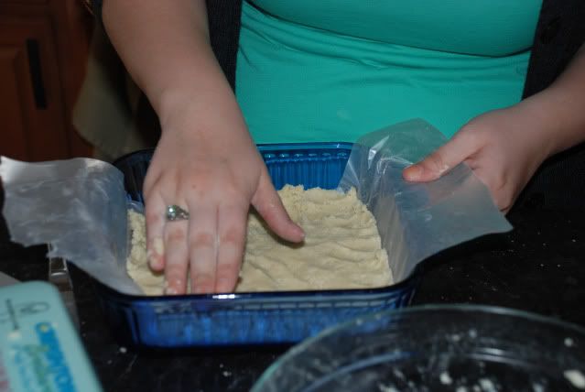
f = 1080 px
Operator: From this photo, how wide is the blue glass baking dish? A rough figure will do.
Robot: about 21 centimeters
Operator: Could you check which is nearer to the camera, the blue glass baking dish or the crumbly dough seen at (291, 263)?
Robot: the blue glass baking dish
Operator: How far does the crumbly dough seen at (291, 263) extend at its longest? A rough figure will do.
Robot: about 20 centimeters
